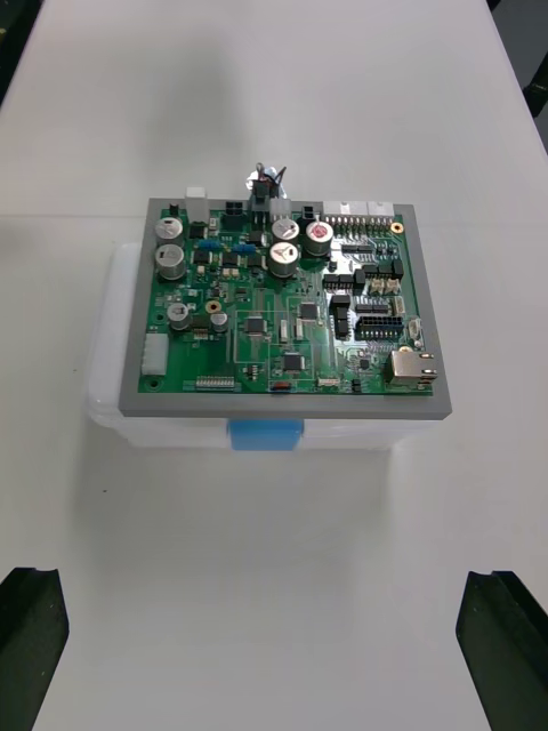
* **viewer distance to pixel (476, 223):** 20 inches
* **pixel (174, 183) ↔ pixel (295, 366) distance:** 14 inches
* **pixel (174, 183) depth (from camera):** 21 inches
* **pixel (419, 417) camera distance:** 11 inches
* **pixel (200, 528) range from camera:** 14 inches
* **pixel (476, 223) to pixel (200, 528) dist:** 18 inches
